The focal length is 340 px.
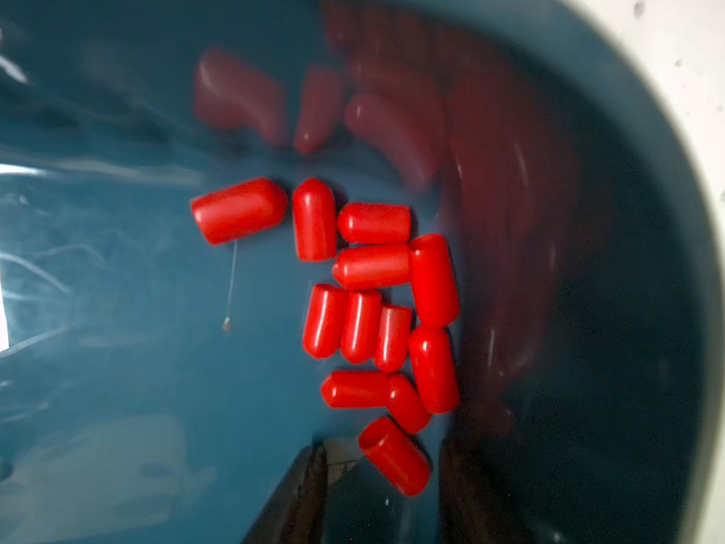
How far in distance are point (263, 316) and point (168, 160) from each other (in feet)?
0.138

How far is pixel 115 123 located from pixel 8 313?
0.047 m

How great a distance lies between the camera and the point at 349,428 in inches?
3.92

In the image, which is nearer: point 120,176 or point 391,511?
point 120,176

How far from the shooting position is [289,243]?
89 millimetres

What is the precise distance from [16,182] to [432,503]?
13.6 cm

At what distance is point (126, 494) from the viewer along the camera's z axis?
0.089m

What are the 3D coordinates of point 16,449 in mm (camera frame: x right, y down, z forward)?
(-82, 40, 82)

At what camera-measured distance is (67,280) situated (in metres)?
0.081

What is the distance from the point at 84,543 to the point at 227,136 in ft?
0.340

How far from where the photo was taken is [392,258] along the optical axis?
9.2 centimetres

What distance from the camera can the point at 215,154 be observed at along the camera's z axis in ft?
0.276

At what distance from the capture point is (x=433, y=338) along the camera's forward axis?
9.5 cm

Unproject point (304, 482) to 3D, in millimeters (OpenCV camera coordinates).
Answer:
(-14, 47, 80)

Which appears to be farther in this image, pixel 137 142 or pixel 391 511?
pixel 391 511

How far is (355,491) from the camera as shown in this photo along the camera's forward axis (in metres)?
0.103

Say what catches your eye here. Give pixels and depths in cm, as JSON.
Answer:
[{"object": "storage box", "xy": [97, 292], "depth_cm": 8.2}]
